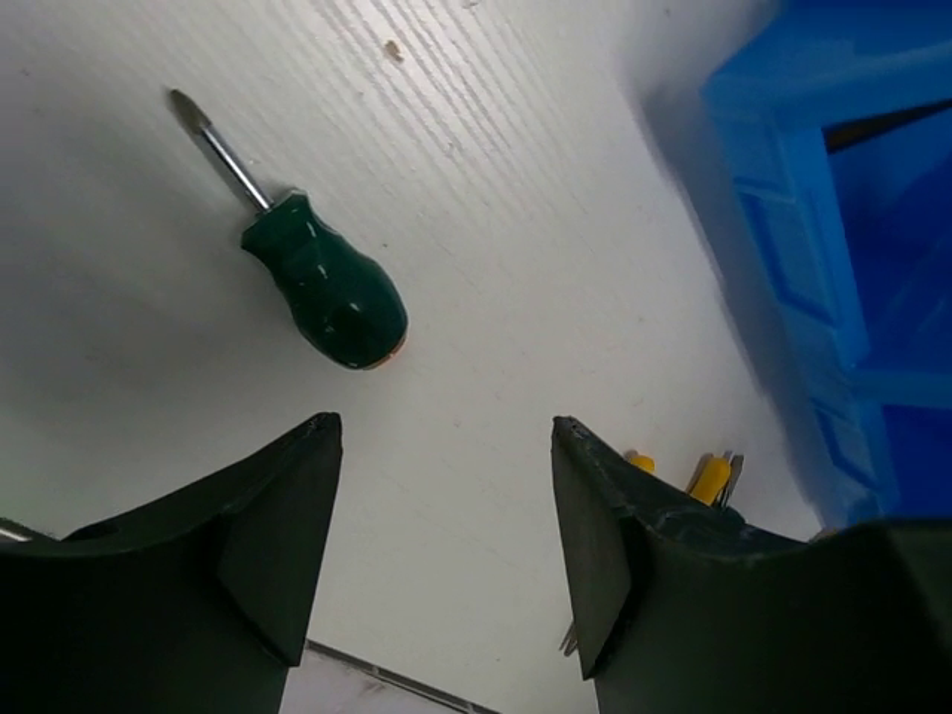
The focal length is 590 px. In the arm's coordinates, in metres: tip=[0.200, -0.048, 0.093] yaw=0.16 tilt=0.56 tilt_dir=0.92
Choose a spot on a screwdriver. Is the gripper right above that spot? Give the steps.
Screwdriver: pixel (345, 304)
Spot straight below the gripper: (381, 340)
Error right in the picture: about -0.011 m
Error up in the picture: about 0.014 m
Picture right, in the arm's axes = (cos(yaw), sin(yaw)) = (cos(0.16), sin(0.16)) = (0.987, 0.159)
Picture up, in the arm's axes = (-sin(yaw), cos(yaw)) = (-0.159, 0.987)
Move = error right * picture right + error up * picture up = -0.011 * (0.987, 0.159) + 0.014 * (-0.159, 0.987) = (-0.013, 0.012) m
Goal = tip + move = (0.200, -0.048) + (-0.013, 0.012) = (0.187, -0.036) m
Length of the move = sqrt((-0.013)^2 + 0.012^2) = 0.018 m
Lined up (within 0.02 m)? 0.018 < 0.02, so yes
